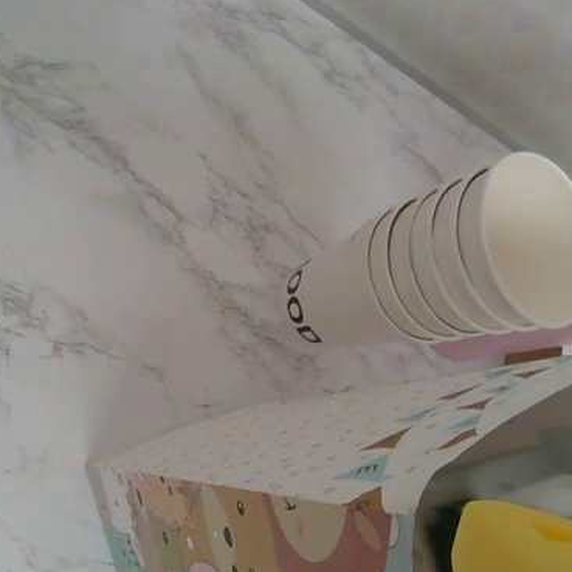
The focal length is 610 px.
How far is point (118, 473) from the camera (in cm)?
30.4
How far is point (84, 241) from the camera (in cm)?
38.5
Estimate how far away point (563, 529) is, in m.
0.079
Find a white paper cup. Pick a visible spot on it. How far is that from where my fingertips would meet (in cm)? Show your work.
Where the fingertips would meet: pixel (216, 530), depth ≈ 9.5 cm
White paper cup: pixel (524, 222), depth ≈ 31.7 cm
Forward = object depth - fingertip depth = 31.7 - 9.5 = 22.2 cm
Right of the fingertips ≈ 16.6 cm
Down from the fingertips ≈ -9.3 cm
Total distance = sqrt(forward^2 + right^2 + down^2) = sqrt(22.2^2 + 16.6^2 + (-9.3)^2) = 29.2 cm
